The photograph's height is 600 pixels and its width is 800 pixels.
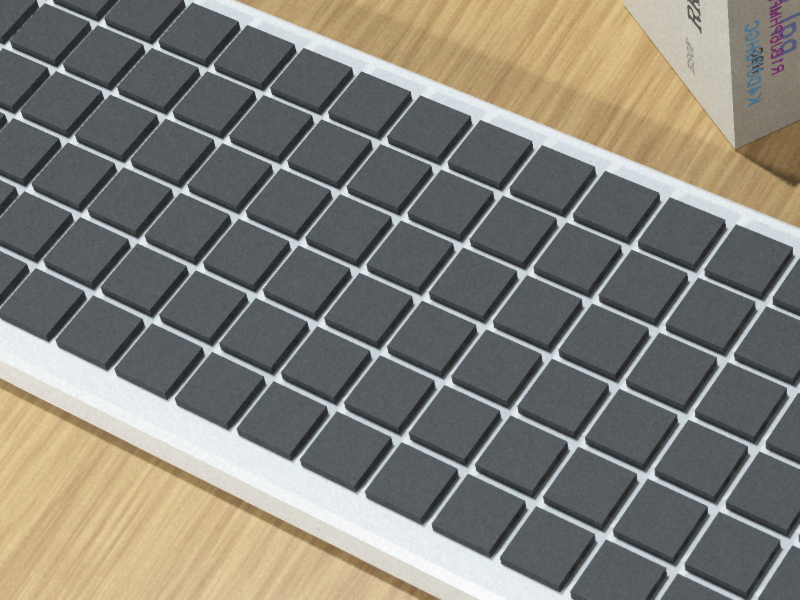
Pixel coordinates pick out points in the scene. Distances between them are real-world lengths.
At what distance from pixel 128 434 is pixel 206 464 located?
0.026 metres

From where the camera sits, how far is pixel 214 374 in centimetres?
66.1

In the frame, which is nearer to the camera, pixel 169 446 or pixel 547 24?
pixel 169 446

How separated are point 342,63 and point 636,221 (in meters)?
0.101

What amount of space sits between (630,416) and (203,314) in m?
0.113

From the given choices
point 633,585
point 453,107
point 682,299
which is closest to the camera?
point 633,585

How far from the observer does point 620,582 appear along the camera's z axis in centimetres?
60.9

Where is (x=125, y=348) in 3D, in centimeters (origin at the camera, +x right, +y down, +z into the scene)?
(-6.9, 1.2, 67.3)

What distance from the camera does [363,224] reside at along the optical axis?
68.4cm

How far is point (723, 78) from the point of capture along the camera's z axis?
27.07 inches

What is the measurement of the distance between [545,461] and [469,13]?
0.543ft

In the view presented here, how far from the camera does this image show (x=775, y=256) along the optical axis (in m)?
0.660

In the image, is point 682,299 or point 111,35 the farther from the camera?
point 111,35

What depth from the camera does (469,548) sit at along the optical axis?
62.4 cm

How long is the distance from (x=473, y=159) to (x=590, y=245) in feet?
0.140

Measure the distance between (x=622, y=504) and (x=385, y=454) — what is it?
0.194 feet

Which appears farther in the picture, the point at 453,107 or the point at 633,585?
the point at 453,107

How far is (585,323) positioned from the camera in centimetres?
65.5

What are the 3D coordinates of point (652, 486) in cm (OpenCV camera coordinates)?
(5.9, 4.3, 62.4)

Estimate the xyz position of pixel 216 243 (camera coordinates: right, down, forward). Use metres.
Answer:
(-0.047, -0.015, 0.690)

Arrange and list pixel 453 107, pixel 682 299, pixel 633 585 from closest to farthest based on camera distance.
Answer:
pixel 633 585, pixel 682 299, pixel 453 107

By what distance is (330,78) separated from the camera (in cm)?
71.6

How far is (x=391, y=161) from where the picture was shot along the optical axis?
69.5 cm
